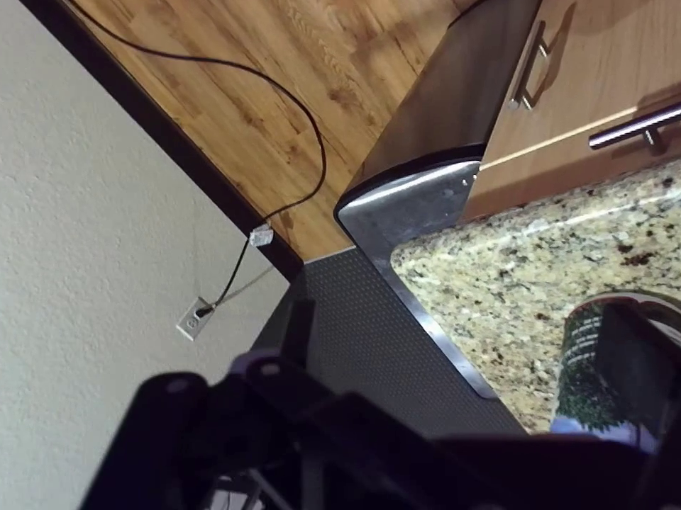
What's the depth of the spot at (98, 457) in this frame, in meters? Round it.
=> Its depth is about 1.30 meters.
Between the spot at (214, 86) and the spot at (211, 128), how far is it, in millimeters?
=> Close to 143 millimeters.
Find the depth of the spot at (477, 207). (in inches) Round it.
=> 18 inches or so.
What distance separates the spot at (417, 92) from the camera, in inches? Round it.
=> Roughly 34 inches from the viewpoint.
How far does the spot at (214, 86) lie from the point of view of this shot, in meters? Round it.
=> 1.42 meters or so.
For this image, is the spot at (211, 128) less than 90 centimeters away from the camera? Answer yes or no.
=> no
